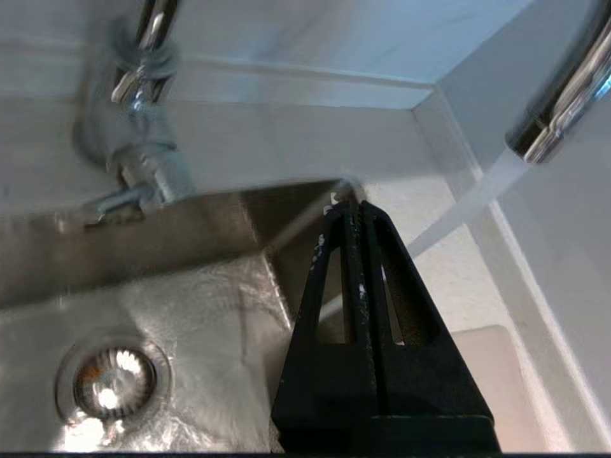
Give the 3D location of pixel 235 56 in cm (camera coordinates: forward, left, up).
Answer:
(35.5, 5.8, 14.7)

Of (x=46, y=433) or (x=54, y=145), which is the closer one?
(x=54, y=145)

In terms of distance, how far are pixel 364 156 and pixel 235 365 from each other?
30.5 centimetres

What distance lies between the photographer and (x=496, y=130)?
494mm

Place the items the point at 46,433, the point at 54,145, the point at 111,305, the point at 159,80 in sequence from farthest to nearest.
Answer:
the point at 111,305
the point at 46,433
the point at 54,145
the point at 159,80

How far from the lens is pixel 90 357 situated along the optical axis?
45.1 cm

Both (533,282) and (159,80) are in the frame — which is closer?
(159,80)

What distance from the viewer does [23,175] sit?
28.7 centimetres

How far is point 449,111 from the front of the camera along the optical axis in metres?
0.531

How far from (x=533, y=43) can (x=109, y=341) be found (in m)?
0.578

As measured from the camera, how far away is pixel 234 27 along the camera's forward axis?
1.069 feet

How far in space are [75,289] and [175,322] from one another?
0.120 metres

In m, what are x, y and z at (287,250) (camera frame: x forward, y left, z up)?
(0.559, 0.023, -0.029)

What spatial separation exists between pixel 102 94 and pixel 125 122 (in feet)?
0.066

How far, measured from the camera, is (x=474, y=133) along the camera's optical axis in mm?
513

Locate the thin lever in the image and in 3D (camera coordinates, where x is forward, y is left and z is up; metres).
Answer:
(116, 201), at (0.262, 0.117, 0.017)

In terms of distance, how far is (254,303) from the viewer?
1.876 ft

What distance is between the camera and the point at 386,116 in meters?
0.541
